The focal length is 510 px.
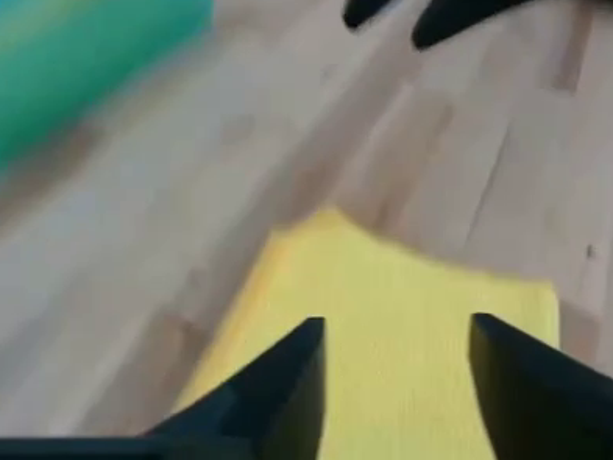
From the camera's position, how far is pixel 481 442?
0.227m

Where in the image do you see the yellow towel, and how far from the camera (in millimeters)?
[390,339], 257 millimeters

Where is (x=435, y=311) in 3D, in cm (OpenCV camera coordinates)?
(7.1, 4.5, 27.2)

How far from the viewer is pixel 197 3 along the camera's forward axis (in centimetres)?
38.2

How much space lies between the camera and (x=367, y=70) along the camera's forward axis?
0.410 meters

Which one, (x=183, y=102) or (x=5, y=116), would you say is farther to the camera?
(x=183, y=102)

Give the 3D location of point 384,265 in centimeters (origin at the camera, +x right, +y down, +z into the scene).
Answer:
(4.5, 2.1, 28.7)

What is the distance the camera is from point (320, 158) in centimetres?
33.6

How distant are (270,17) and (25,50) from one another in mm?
215

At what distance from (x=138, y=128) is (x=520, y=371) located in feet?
0.992

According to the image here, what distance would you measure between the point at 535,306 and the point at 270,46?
282mm

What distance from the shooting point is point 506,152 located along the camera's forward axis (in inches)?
14.53

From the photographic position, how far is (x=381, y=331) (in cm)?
26.0

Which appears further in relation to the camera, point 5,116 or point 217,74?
point 217,74

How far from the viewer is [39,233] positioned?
0.271 m

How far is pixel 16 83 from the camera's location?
277 millimetres

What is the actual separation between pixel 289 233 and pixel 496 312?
126 millimetres
